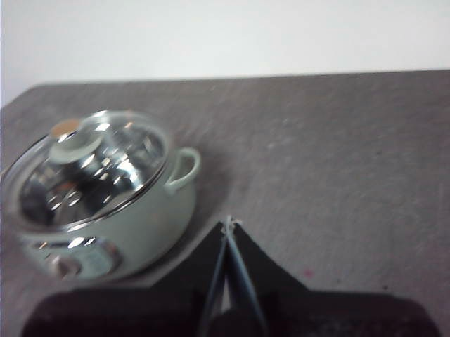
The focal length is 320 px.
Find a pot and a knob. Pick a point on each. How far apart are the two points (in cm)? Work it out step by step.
Pot: pixel (99, 203), depth: about 52.2 cm
Knob: pixel (63, 266), depth: about 37.2 cm
Gap in the image plane: about 6.0 cm
Depth gap = 52.2 - 37.2 = 15.0 cm
Total distance = sqrt(gap in the image plane^2 + depth gap^2) = sqrt(6.0^2 + 15.0^2) = 16.2 cm
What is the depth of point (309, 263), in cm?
41.0
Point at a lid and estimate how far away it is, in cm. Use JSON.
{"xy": [95, 161], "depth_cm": 50.4}
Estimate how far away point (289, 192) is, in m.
0.50
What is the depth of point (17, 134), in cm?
79.3
